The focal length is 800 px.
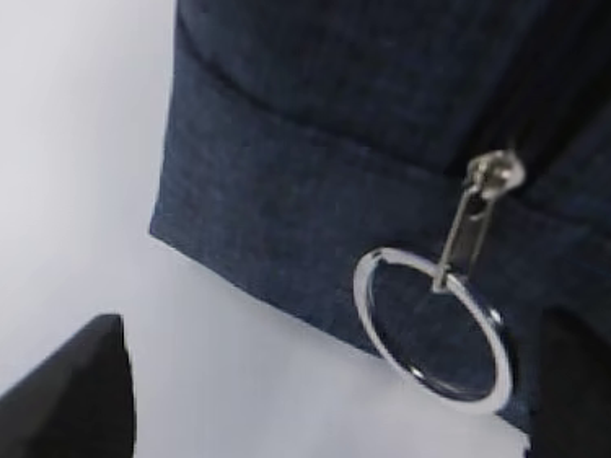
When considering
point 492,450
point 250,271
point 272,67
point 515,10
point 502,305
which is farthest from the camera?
point 492,450

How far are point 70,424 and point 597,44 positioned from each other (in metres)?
0.07

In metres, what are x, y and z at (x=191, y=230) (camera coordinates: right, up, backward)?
(-0.022, 0.000, -0.153)

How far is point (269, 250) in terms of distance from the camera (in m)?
0.14

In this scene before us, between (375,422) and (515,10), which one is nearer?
(515,10)

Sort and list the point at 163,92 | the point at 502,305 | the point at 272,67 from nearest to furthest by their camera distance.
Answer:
the point at 272,67 < the point at 502,305 < the point at 163,92

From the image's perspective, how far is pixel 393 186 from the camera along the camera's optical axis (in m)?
0.11

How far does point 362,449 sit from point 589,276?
91 mm

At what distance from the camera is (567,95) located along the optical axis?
3.28 inches

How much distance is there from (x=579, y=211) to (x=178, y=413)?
0.388 ft

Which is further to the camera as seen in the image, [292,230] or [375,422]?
[375,422]

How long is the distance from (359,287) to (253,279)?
31mm

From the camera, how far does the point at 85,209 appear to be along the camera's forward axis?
0.21 m

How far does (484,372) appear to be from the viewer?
0.13 metres

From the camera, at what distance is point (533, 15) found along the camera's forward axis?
0.249ft

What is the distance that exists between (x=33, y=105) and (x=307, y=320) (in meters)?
0.11

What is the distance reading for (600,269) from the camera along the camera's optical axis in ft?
0.34

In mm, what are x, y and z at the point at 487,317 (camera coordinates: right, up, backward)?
(26, -12, -113)

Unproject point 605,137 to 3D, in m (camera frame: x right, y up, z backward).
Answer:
(0.032, 0.010, -0.085)

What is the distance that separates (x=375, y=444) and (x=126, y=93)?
11.7 centimetres

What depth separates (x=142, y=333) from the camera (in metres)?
0.20

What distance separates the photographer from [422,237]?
0.11m

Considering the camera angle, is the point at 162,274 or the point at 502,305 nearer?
the point at 502,305
